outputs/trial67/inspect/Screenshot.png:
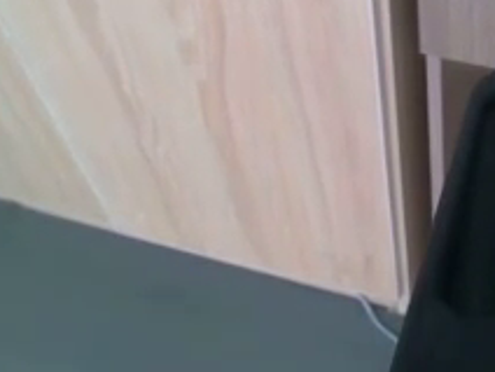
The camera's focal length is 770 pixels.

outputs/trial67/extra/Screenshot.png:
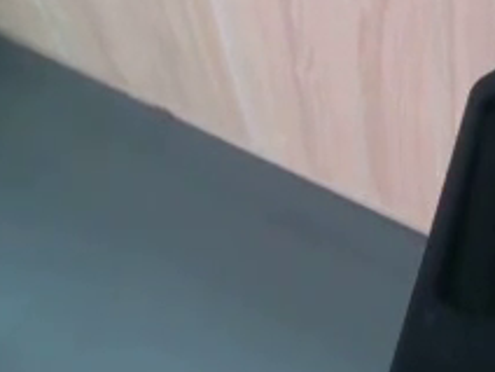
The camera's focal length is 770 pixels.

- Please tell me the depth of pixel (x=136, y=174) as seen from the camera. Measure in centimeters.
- 122.7 cm
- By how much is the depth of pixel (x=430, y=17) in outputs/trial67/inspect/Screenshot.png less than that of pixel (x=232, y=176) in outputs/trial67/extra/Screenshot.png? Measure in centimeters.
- 55.6 cm
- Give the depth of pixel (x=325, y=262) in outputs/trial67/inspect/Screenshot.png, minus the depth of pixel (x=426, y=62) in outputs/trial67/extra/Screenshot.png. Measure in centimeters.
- 18.3 cm
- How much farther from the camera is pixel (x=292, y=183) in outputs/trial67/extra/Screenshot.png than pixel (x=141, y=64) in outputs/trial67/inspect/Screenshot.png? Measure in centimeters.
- 35.3 cm
